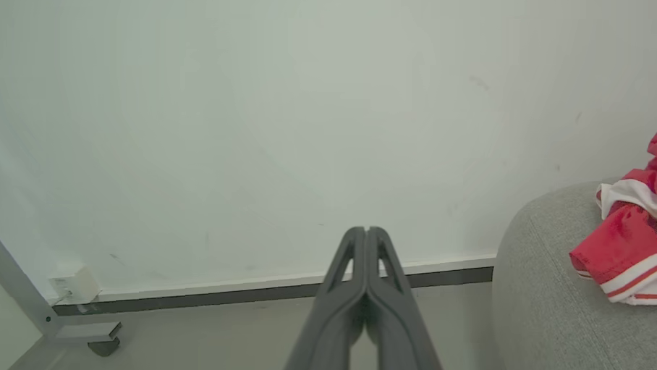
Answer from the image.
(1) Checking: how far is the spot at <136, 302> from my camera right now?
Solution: approximately 966 mm
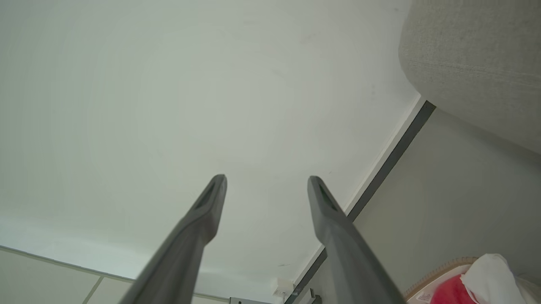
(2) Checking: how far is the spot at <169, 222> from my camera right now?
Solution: approximately 841 mm
